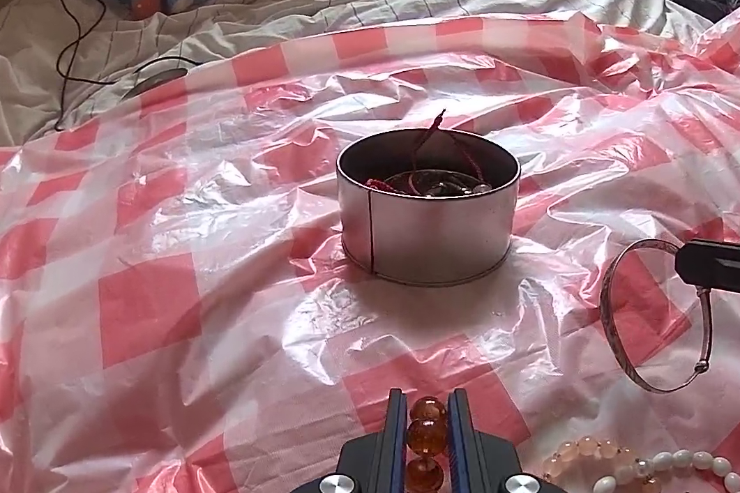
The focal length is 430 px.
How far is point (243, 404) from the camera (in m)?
0.166
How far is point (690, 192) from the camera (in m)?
0.256
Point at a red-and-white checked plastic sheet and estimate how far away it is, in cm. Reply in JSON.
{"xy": [111, 293], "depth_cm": 18.0}
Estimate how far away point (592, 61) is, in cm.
48.8
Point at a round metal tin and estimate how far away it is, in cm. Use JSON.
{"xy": [428, 217], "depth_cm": 19.3}
